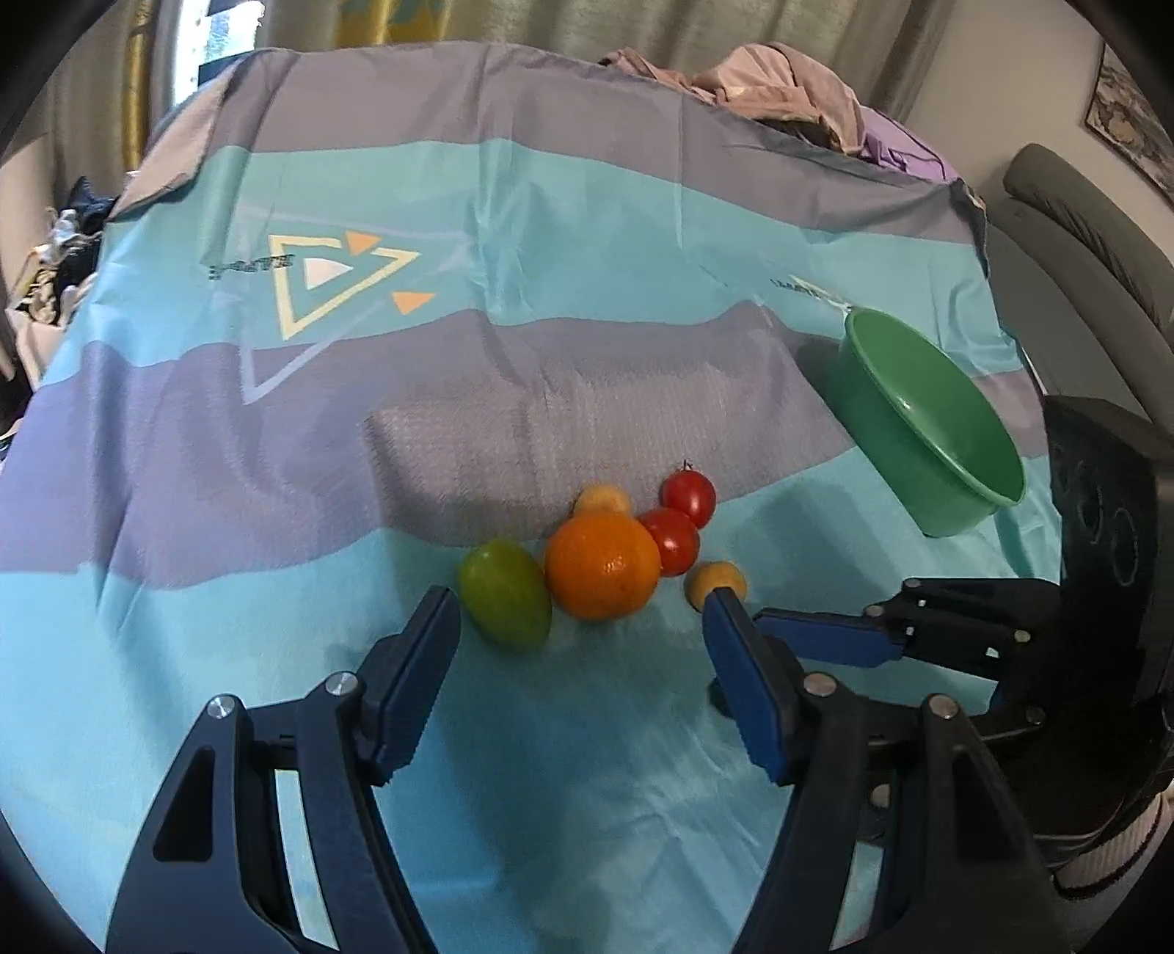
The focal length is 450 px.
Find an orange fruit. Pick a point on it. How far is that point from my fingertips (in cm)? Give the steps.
Where the fingertips would meet: at (587, 597), depth ≈ 13.1 cm
Orange fruit: at (601, 558), depth ≈ 16.2 cm
Forward = object depth − fingertip depth = 16.2 − 13.1 = 3.1 cm
Right of the fingertips ≈ 0.5 cm
Down from the fingertips ≈ -0.7 cm
Total distance = √(forward² + right² + down²) = √(3.1² + 0.5² + (-0.7)²) = 3.2 cm
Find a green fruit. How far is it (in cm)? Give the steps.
Location: (503, 591)
Edges: (482, 546), (533, 648)
Apparent span = √((533 − 482)² + (648 − 546)²) = 114 px
Real span ≈ 4.2 cm
Distance from the camera = focal length × real span / apparent span = 450 × 4.2 / 114 = 16.6 cm
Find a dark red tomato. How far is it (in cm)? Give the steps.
Location: (679, 541)
Edges: (660, 508), (687, 570)
Apparent span = √((687 − 660)² + (570 − 508)²) = 68 px
Real span ≈ 3.0 cm
Distance from the camera = focal length × real span / apparent span = 450 × 3.0 / 68 = 19.9 cm
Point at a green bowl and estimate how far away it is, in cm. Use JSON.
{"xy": [947, 439], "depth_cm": 33.2}
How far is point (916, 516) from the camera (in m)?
0.249
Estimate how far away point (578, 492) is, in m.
0.214
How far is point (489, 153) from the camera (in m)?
0.341
